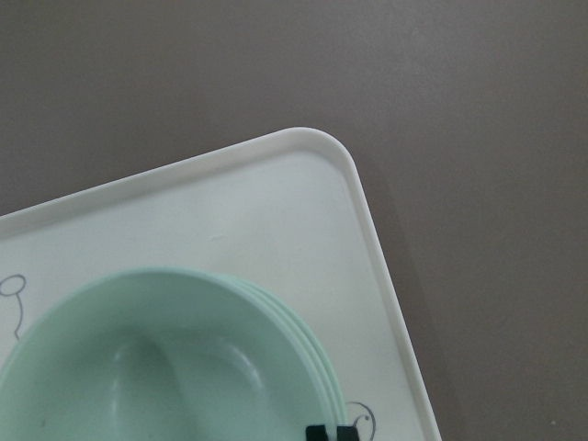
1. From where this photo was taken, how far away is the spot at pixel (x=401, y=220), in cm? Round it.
24
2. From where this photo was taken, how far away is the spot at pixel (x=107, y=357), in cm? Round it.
21
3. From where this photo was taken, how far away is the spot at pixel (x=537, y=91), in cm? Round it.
25
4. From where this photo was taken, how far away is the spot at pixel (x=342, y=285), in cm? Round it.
24
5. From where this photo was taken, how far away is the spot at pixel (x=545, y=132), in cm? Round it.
24
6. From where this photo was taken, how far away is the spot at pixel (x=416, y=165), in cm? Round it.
25
